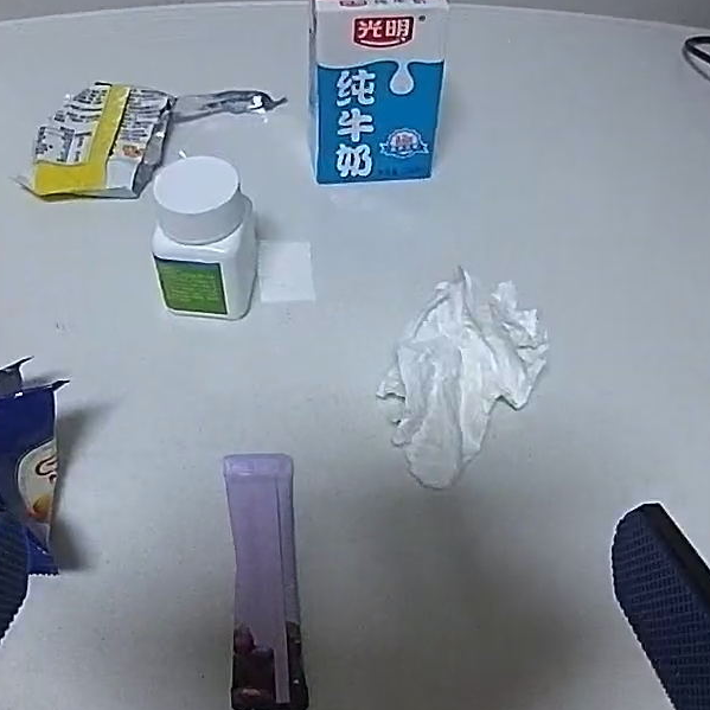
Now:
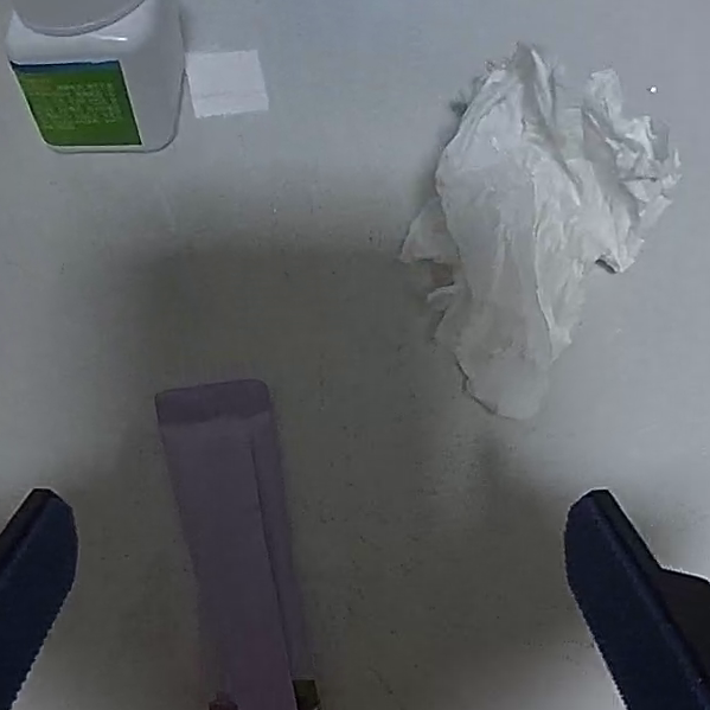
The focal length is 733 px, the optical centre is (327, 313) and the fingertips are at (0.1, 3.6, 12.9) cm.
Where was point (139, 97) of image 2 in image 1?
[229, 286]
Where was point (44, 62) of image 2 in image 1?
[175, 258]
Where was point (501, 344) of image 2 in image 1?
[434, 445]
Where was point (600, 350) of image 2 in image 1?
[501, 455]
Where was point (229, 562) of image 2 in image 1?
[257, 555]
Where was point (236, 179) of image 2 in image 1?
[287, 341]
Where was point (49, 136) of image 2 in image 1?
[170, 303]
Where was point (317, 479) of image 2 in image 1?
[315, 514]
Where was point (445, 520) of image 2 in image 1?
[393, 547]
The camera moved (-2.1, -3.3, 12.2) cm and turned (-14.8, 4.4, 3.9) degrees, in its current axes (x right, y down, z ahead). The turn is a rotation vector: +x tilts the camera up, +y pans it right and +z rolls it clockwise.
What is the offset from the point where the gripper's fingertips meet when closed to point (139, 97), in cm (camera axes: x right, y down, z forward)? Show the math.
Same point in image 1: (229, 286)
Lens distortion: too large to triangulate
Depth: about 17.9 cm
Right of the camera: about -4.9 cm
Down from the camera: about -5.6 cm
Offset = (right, down, depth) - fingertips = (-4.9, -5.6, 17.9) - (0.1, 3.6, 12.9) = (-5.0, -9.2, 5.0) cm
Would closing now pinch that exact spot? no
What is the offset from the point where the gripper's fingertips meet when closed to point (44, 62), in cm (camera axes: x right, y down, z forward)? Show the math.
Same point in image 1: (175, 258)
Lens distortion: too large to triangulate
Depth: about 16.3 cm
Right of the camera: about -7.0 cm
Down from the camera: about -6.2 cm
Offset = (right, down, depth) - fingertips = (-7.0, -6.2, 16.3) - (0.1, 3.6, 12.9) = (-7.1, -9.8, 3.4) cm
Would closing now pinch that exact spot? no
